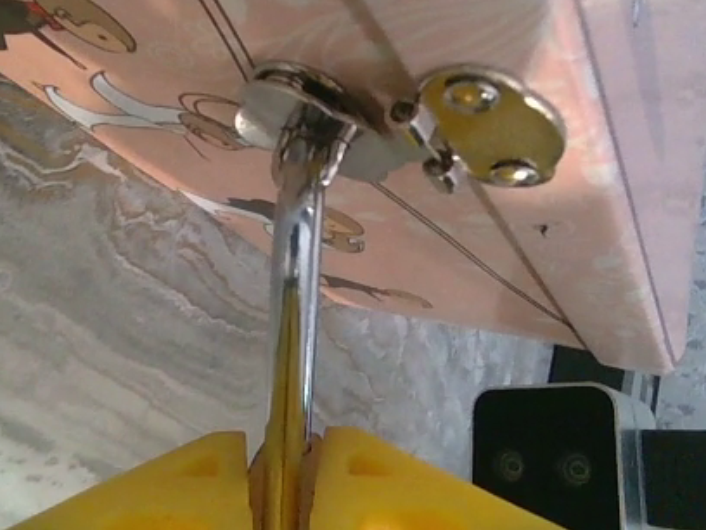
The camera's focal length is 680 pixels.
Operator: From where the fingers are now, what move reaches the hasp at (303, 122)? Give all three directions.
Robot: The arm brings its fingertips to the hasp at (303, 122) by translating the gripper 0.3 cm to the right, 4.8 cm up and 0.7 cm forward.
